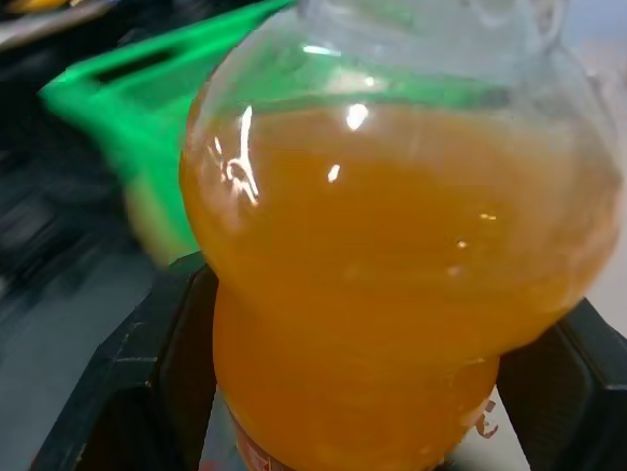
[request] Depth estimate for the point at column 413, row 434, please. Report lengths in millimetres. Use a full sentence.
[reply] The camera sees the point at column 413, row 434 at a depth of 74 millimetres.
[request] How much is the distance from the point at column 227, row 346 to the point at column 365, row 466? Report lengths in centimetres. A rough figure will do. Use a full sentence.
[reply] The point at column 227, row 346 and the point at column 365, row 466 sit about 3 centimetres from each other.
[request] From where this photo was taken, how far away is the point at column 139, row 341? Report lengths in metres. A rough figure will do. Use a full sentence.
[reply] From the viewpoint of this photo, the point at column 139, row 341 is 0.06 metres away.
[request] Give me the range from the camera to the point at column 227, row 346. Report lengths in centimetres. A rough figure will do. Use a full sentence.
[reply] The distance from the camera to the point at column 227, row 346 is 7 centimetres.
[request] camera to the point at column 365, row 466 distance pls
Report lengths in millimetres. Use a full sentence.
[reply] From the lens, the point at column 365, row 466 is about 74 millimetres away.
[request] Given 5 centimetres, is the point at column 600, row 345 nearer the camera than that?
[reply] no
